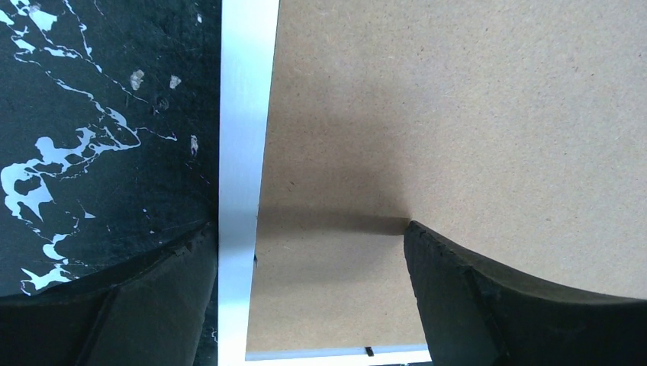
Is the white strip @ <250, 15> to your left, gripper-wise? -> yes
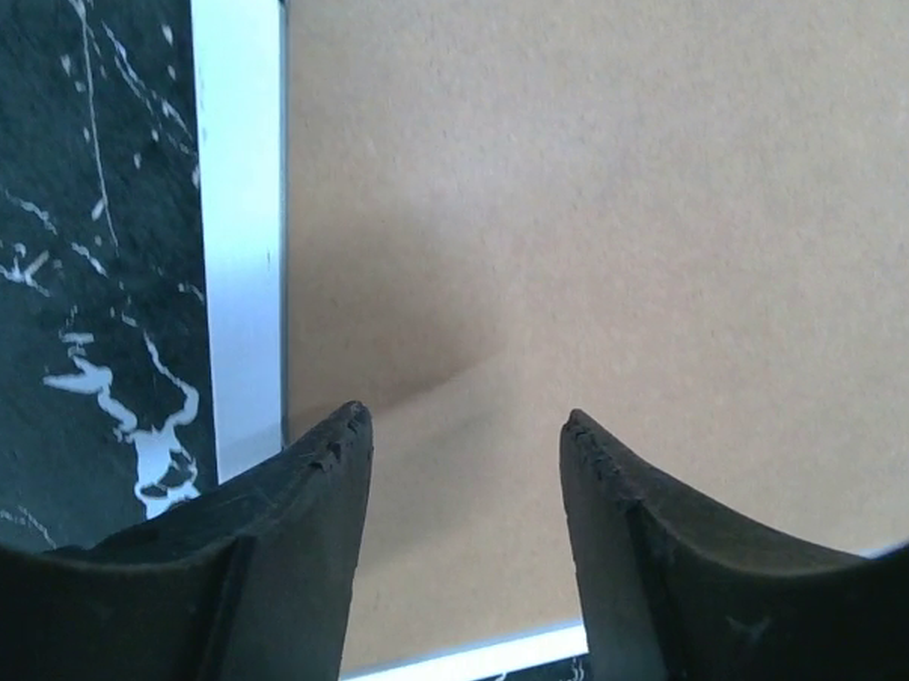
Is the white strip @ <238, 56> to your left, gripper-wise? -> yes
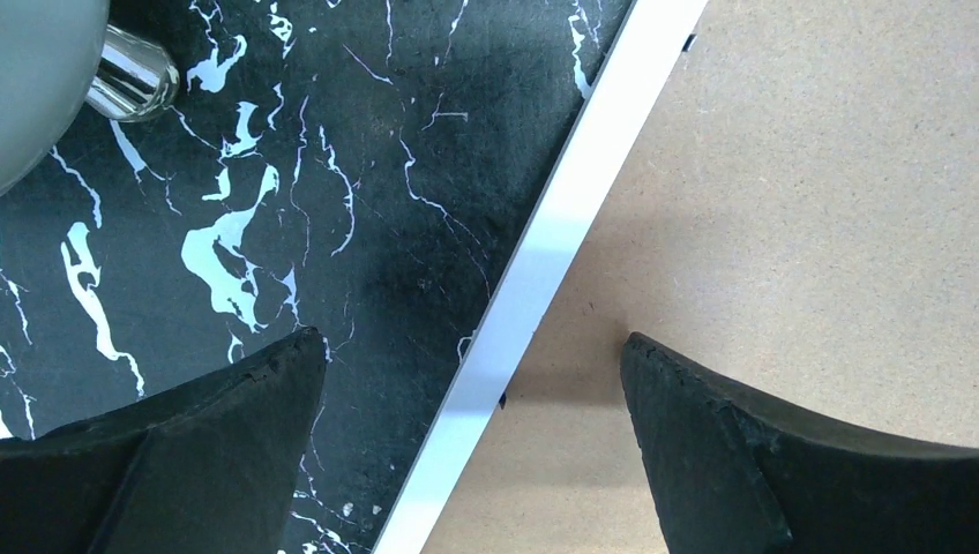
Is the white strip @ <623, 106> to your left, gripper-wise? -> no
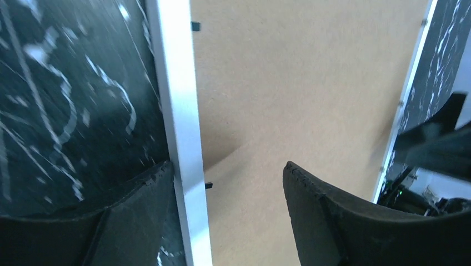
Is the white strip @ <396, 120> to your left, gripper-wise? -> no
